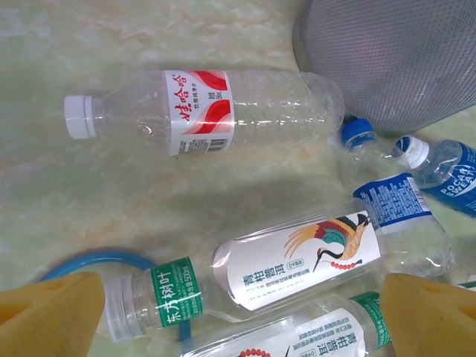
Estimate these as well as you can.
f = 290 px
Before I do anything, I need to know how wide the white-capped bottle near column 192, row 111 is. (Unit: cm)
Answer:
About 6.3 cm across.
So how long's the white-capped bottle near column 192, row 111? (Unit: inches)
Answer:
It measures roughly 8.9 in.
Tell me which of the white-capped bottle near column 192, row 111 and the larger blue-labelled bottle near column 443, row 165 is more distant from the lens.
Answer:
The more distant is the larger blue-labelled bottle.
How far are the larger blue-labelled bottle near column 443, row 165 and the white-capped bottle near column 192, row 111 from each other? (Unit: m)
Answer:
My estimate is 0.250 m.
